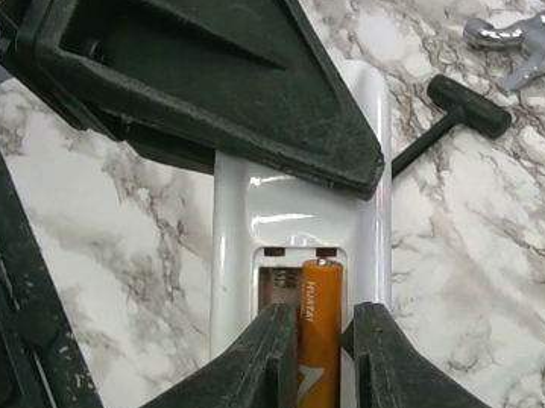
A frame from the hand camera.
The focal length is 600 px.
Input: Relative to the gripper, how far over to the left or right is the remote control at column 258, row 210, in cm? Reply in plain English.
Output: The lateral shift required before the jaws line up with the remote control at column 258, row 210 is 1.8 centimeters left.
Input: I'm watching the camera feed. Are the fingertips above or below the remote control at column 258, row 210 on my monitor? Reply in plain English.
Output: In the picture, the fingertips are below the remote control at column 258, row 210.
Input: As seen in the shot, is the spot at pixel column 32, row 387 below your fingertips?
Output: Yes.
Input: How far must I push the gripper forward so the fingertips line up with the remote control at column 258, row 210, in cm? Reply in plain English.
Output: The approach depth from the fingertips to the remote control at column 258, row 210 is about 2.6 centimeters.
